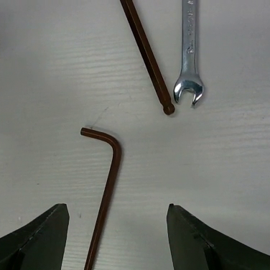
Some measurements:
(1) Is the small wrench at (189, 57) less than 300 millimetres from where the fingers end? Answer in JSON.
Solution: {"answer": true}
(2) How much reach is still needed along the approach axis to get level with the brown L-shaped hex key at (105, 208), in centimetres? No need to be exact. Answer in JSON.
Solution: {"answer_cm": 4}
